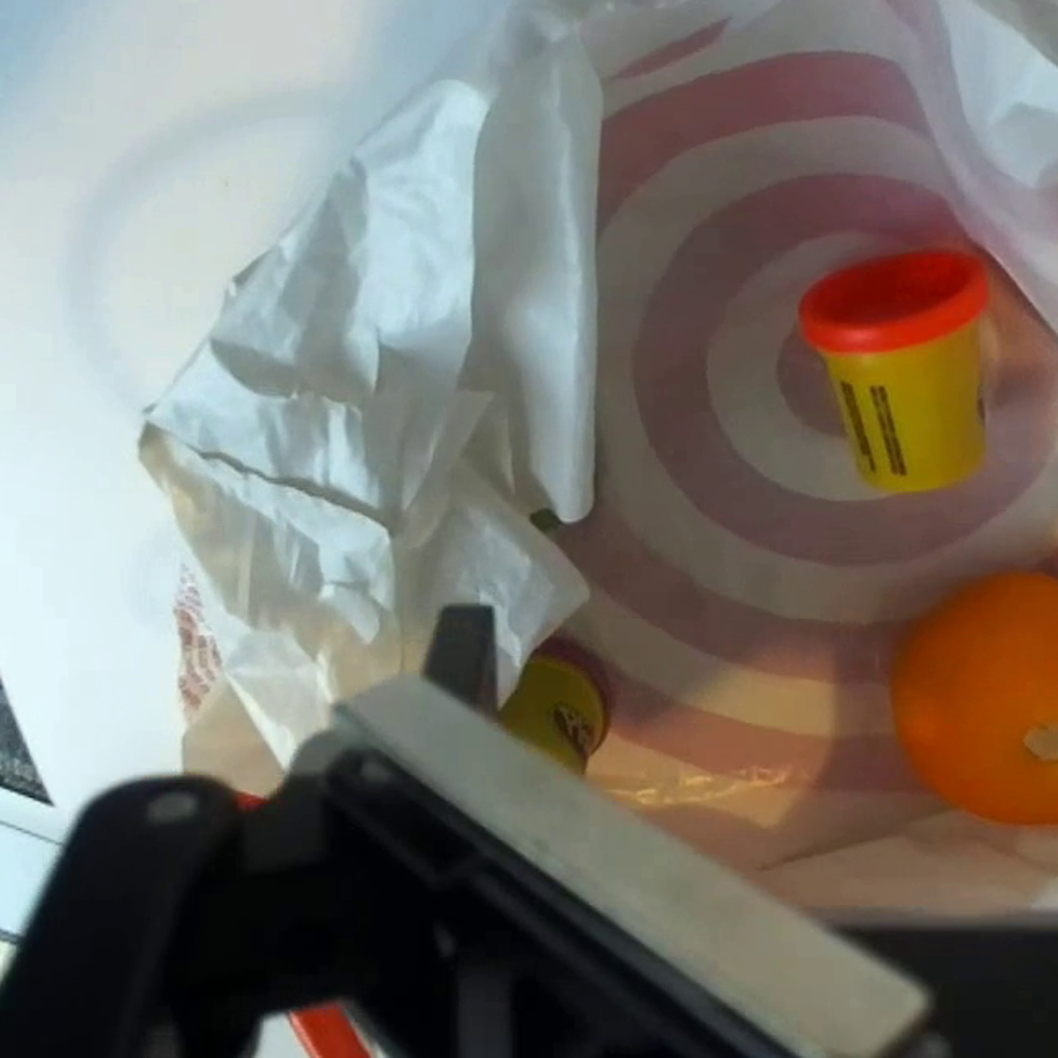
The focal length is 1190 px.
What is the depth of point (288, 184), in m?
0.351
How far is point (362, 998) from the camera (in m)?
0.112
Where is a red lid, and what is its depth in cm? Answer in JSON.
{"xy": [896, 301], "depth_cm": 32.4}
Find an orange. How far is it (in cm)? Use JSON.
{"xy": [1019, 656], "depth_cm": 34.8}
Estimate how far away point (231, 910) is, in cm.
10.2
